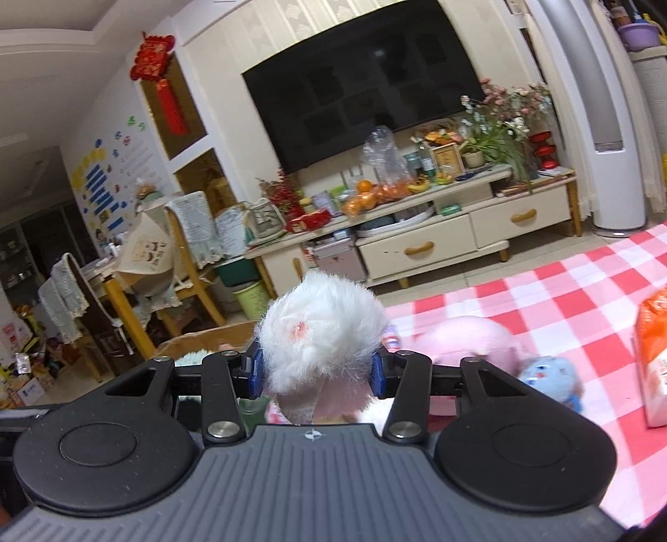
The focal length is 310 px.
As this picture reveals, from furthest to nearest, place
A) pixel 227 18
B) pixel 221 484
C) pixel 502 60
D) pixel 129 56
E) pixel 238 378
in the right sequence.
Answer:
pixel 129 56 → pixel 227 18 → pixel 502 60 → pixel 238 378 → pixel 221 484

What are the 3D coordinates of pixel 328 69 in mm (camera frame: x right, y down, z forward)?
(70, -971, 1338)

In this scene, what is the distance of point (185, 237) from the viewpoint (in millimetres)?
1498

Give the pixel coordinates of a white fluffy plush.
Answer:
(321, 334)

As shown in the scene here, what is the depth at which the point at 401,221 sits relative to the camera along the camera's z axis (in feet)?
4.384

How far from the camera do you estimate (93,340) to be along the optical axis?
1.594 meters

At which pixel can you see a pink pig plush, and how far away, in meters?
(471,340), 0.202 meters

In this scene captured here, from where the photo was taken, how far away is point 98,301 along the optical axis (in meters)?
1.387

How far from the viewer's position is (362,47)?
49.14 inches

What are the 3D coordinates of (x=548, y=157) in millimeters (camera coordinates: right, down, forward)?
(1136, -515, 1125)

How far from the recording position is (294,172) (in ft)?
5.251

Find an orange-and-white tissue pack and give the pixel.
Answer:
(653,359)

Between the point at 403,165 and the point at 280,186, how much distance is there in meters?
0.665

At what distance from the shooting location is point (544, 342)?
269 millimetres

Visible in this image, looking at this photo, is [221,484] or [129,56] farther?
[129,56]

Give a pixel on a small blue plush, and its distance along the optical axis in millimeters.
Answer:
(550, 377), 162 millimeters

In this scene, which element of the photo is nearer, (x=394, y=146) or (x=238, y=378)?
(x=238, y=378)

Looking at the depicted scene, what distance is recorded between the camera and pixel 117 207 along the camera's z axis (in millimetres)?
2183

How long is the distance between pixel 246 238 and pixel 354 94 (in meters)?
0.970

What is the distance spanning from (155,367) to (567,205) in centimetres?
153.5

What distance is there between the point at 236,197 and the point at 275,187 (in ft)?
0.909
